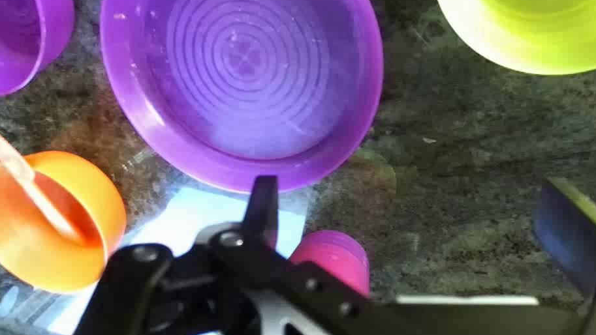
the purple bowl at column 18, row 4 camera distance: 13.4 inches.
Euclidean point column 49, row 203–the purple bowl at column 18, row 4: 5.8 inches.
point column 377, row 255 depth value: 14.3 inches.
